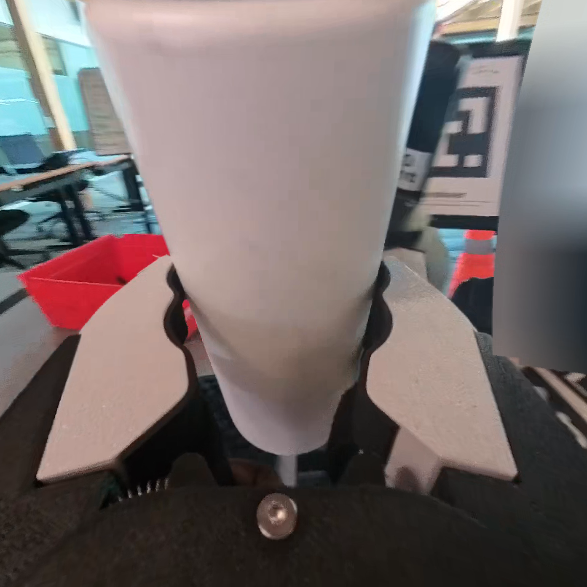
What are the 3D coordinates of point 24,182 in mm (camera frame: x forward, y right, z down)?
(2102, -1734, -721)

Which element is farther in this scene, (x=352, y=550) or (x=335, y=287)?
(x=335, y=287)

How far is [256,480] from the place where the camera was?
11.59 inches

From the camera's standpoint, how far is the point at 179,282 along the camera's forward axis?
4.56 inches

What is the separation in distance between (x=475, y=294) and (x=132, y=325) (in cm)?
36.4

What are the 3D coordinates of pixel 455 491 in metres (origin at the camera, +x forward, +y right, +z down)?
(0.059, 0.027, 0.033)

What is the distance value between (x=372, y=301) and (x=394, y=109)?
6.7 centimetres

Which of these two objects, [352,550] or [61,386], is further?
[61,386]

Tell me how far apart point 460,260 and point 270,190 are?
1.556m

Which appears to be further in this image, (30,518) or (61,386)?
(61,386)

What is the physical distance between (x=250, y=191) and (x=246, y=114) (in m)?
0.015

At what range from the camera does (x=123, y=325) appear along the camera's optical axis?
0.295 ft

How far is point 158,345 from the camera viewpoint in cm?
8.4

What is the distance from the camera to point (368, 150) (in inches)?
2.70

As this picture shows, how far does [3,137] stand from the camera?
3196mm

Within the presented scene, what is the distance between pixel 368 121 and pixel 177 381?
67mm

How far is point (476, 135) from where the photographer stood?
1.913ft

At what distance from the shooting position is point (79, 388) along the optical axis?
7.2 cm

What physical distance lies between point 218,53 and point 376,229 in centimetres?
5.4

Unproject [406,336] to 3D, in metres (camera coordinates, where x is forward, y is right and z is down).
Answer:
(0.088, 0.029, 0.011)

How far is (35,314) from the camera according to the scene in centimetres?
62.0
